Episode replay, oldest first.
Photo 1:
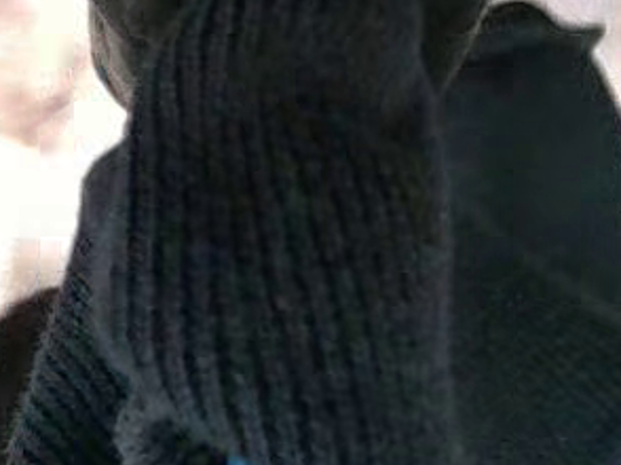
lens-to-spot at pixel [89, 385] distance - 71 mm.
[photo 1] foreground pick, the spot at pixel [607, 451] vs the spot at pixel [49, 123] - The spot at pixel [607, 451].
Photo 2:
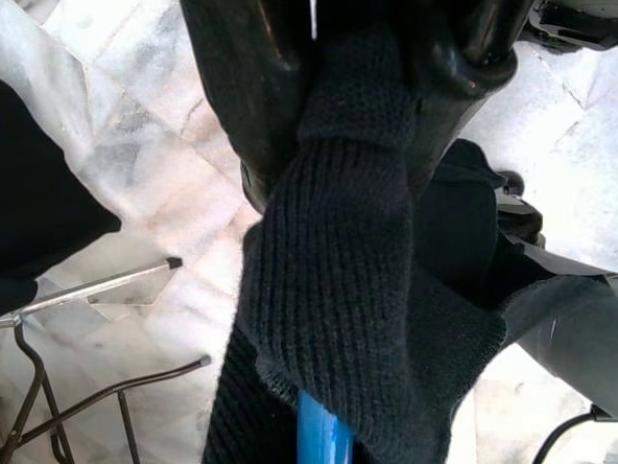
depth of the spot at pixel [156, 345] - 1093 mm.
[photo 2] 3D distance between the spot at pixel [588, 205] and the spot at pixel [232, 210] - 709 mm.
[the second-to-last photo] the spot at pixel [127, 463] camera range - 69 mm.
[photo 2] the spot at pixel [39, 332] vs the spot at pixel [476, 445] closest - The spot at pixel [476, 445].
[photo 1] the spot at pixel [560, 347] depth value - 115 mm.
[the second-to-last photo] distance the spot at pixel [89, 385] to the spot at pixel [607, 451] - 70 mm.
